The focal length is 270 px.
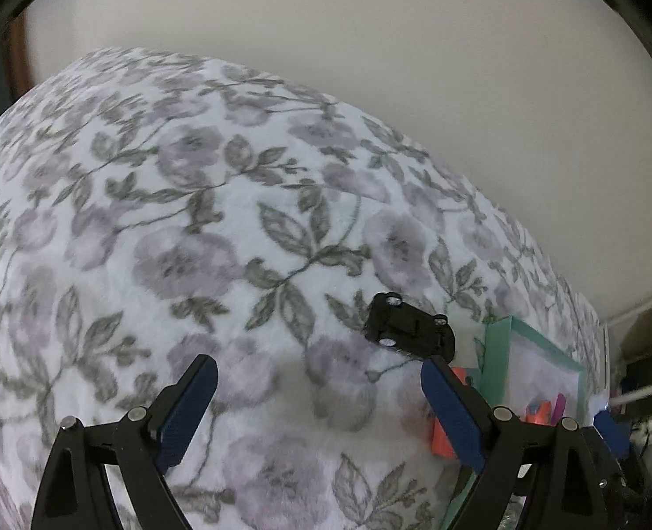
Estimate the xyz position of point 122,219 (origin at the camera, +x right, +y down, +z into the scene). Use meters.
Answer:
(-0.150, -0.037, 0.158)

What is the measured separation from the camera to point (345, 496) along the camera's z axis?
0.125 meters

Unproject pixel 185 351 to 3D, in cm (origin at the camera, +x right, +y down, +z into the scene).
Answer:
(-8.3, 5.0, 13.8)

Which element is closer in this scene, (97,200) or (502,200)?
(97,200)

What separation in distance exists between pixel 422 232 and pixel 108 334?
252mm

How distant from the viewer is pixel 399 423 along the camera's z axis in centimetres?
15.8

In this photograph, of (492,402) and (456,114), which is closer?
(492,402)

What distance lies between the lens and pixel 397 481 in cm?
13.8

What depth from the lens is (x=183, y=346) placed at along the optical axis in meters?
0.139

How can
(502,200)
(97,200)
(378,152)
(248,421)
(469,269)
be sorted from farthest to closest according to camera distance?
(502,200)
(378,152)
(469,269)
(97,200)
(248,421)

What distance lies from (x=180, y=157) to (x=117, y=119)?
120 mm

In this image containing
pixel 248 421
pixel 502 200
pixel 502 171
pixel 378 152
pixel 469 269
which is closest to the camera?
pixel 248 421

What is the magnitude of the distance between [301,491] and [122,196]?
9.67 inches

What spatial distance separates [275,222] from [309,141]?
110 mm

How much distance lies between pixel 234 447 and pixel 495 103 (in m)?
0.426

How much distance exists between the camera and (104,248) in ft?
0.473

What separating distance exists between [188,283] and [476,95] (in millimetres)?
367

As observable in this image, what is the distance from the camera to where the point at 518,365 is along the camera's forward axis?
21.3 centimetres

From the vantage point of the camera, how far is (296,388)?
0.150 meters

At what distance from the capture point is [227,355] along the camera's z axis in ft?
0.478

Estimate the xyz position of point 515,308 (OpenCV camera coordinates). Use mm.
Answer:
(211, 44, 244)

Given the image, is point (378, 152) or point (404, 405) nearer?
point (404, 405)

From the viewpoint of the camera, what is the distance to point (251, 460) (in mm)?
121
